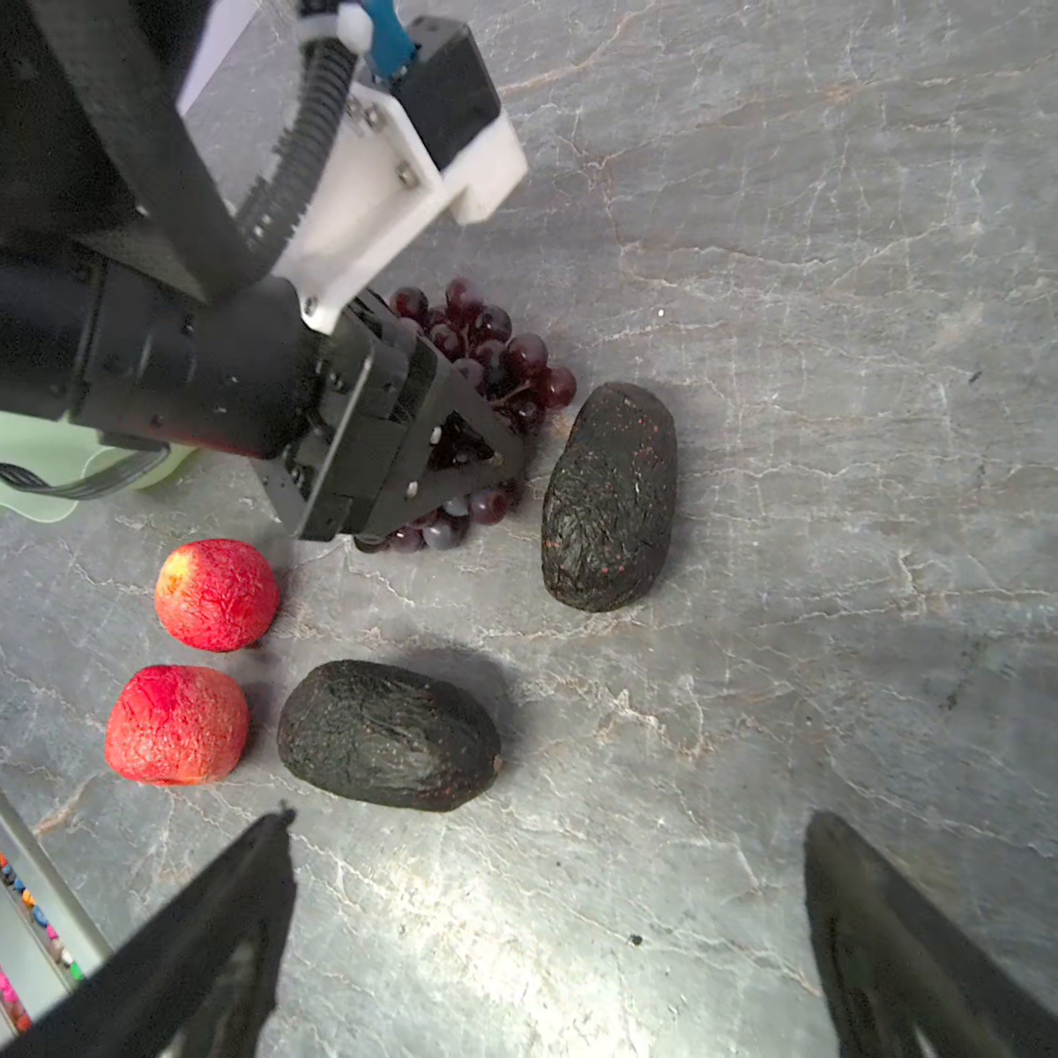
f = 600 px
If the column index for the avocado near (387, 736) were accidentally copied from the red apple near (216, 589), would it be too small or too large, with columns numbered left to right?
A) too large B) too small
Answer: B
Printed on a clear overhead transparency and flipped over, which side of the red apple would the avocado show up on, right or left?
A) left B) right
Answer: A
